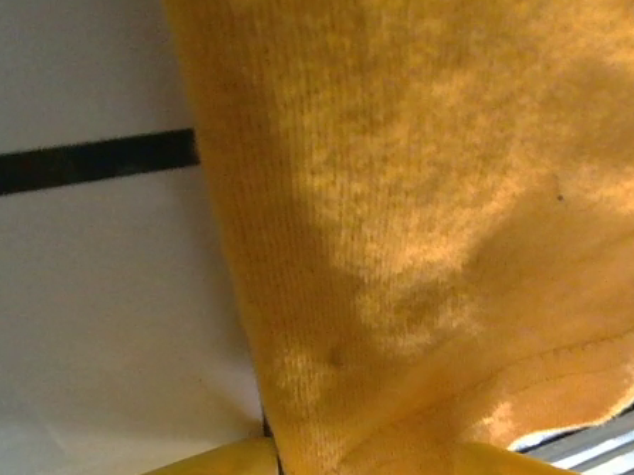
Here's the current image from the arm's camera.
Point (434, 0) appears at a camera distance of 5.5 cm.
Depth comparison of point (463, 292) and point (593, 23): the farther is point (463, 292).
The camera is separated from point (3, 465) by 7.7 cm.
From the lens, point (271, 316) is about 7.2 cm away.
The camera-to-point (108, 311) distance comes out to 6.7 cm.
